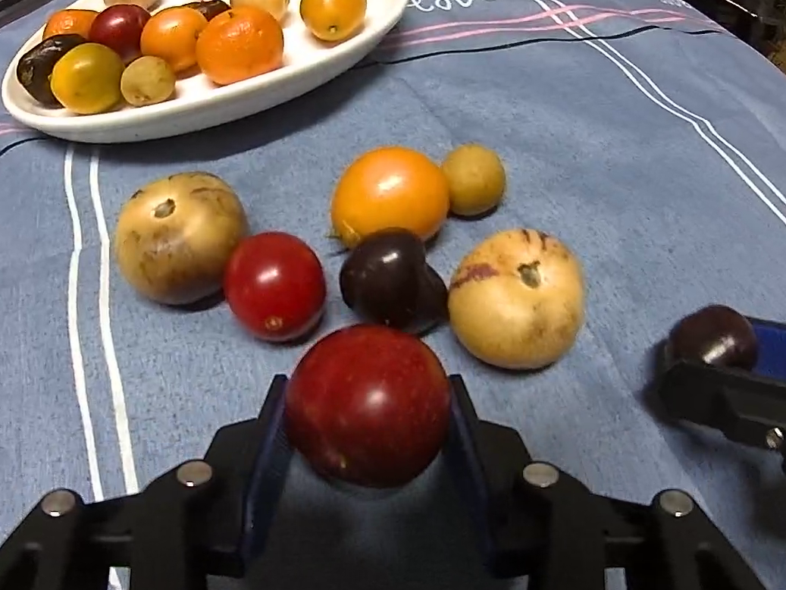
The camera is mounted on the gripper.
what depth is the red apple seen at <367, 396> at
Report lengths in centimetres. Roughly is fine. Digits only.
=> 9
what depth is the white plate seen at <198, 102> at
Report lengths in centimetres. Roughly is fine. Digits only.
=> 16
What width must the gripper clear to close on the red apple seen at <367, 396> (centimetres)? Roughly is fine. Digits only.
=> 4
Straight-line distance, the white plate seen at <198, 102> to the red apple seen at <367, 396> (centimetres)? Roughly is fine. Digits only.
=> 13
